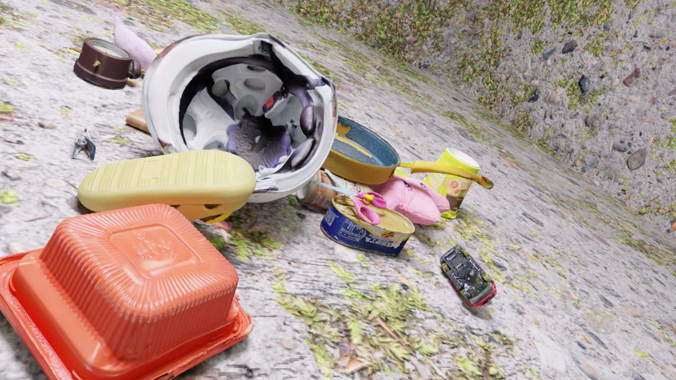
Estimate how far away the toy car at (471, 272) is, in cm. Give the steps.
Endpoints: (446, 252), (489, 301)
Real size ≈ 10.2 cm
Size in the image = √((489 - 446)² + (301 - 252)²) = 65 px
Focal length ≈ 480 px
Depth = focal length × real size / size in the image = 480 × 10.2 / 65 = 75.3 cm
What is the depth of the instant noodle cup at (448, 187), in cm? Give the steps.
Endpoints: (470, 156), (441, 216)
Real size ≈ 14.1 cm
Size in the image = √((470 - 441)² + (216 - 156)²) = 67 px
Depth = focal length × real size / size in the image = 480 × 14.1 / 67 = 101.0 cm
